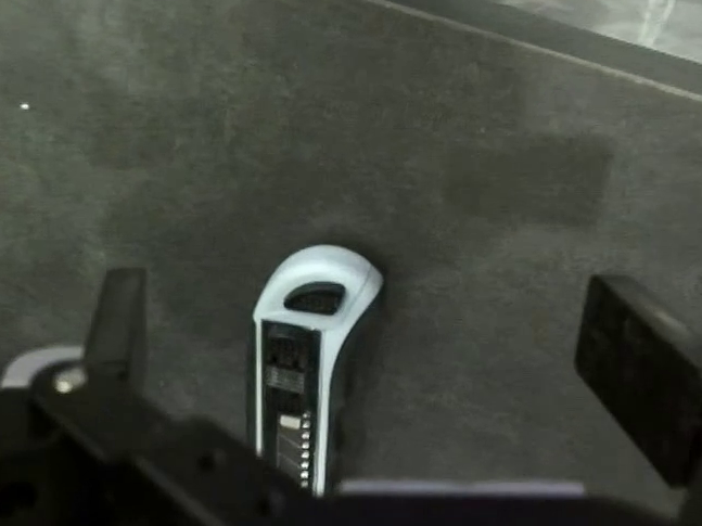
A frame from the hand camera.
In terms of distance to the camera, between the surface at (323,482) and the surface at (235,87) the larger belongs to the surface at (323,482).
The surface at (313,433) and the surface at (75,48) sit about 16.0 cm from each other.
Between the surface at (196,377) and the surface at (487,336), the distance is 11.5 cm.
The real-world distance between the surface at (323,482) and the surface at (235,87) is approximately 15.3 cm.
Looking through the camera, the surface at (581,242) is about 26.0 cm away.
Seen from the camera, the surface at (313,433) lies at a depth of 29.3 cm.
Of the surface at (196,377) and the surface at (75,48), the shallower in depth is the surface at (75,48).
